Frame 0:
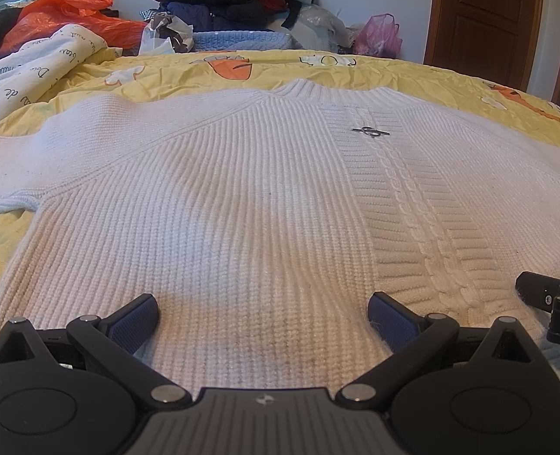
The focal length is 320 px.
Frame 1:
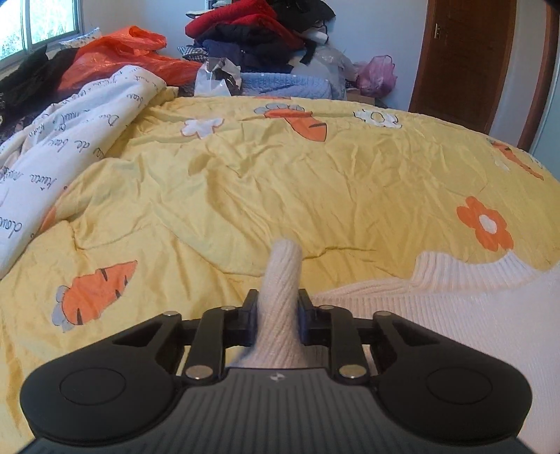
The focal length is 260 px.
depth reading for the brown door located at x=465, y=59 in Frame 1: 1393 millimeters
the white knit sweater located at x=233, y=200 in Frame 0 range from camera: 195 millimeters
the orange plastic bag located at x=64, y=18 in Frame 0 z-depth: 569 millimeters
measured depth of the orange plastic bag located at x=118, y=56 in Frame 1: 507 millimeters
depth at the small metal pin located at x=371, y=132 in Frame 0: 296 millimeters
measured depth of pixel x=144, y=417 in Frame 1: 40 millimeters
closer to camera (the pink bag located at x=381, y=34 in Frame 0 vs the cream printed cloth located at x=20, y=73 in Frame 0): the cream printed cloth
